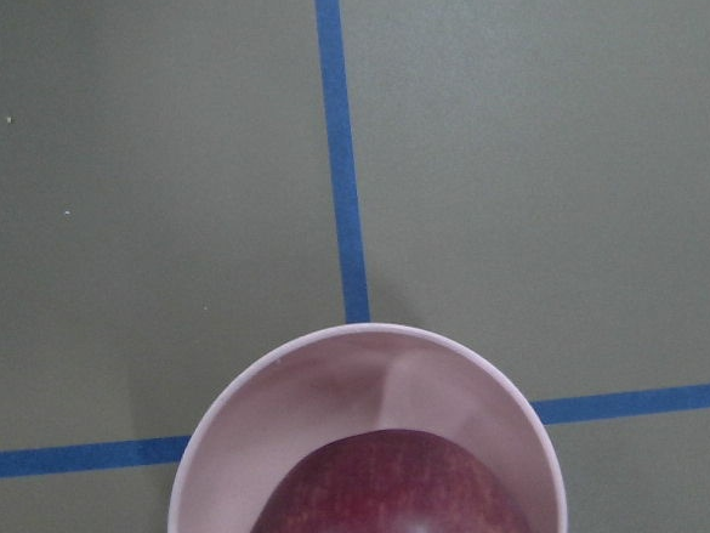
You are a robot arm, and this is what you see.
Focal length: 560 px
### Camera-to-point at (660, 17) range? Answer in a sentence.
That's 0.251 metres.

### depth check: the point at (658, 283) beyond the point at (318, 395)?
Yes

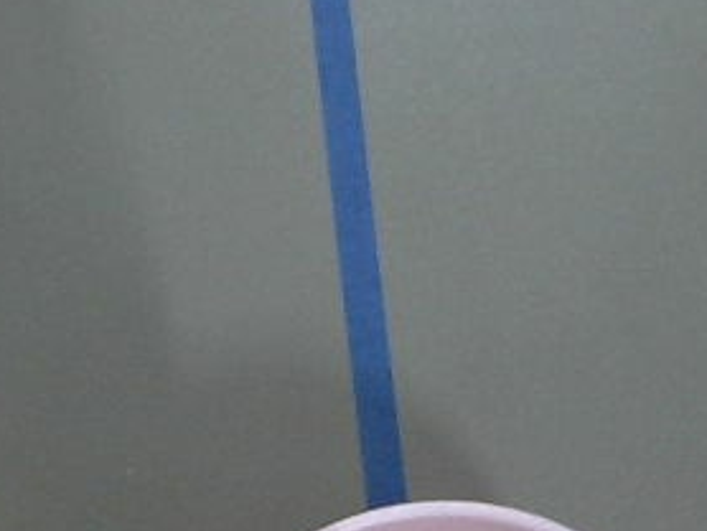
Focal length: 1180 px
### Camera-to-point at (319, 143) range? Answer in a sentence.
That's 0.295 metres.

